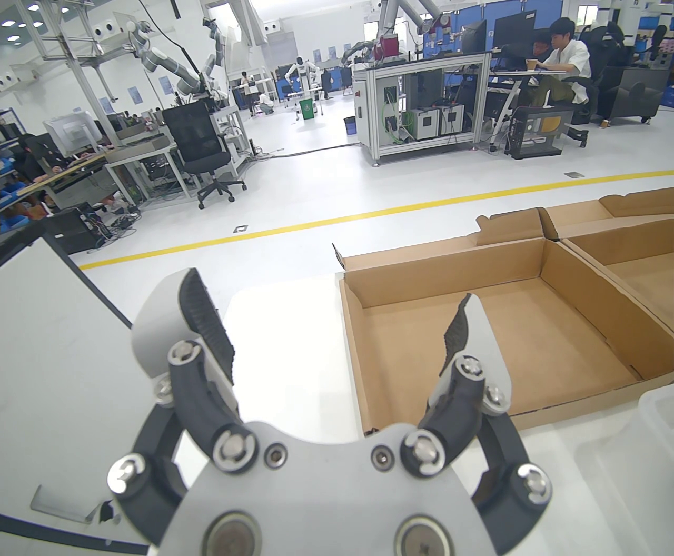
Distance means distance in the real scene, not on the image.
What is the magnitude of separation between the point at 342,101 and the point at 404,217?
194.57 inches

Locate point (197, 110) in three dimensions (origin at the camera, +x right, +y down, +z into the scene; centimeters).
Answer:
(-144.2, -188.3, 265.5)

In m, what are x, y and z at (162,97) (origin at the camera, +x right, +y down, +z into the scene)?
(-2.596, -2.879, 3.713)

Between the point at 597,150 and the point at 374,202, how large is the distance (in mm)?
2501

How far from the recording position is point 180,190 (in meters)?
3.513

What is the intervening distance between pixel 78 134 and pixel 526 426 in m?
4.747

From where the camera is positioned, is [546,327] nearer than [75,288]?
Yes

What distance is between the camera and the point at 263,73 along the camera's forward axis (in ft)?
17.020

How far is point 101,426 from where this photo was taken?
393mm

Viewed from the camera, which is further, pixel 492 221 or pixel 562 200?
pixel 562 200

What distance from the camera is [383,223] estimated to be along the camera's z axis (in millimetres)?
1962

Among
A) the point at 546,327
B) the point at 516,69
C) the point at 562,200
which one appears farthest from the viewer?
the point at 516,69

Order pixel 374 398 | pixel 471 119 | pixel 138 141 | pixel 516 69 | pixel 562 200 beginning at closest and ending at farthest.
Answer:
pixel 374 398, pixel 562 200, pixel 516 69, pixel 471 119, pixel 138 141

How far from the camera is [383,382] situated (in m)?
0.304

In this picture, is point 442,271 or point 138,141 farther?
point 138,141

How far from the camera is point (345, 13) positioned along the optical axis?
426.4cm

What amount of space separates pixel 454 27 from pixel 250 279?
11.852 feet

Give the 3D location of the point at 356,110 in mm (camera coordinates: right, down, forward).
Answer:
(338, -2110, 3028)

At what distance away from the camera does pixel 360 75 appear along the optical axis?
2576 mm

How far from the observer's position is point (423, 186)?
232.9 centimetres

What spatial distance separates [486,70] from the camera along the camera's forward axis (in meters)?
2.417

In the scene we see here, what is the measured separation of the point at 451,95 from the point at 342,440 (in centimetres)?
403.1

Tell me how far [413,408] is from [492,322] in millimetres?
171
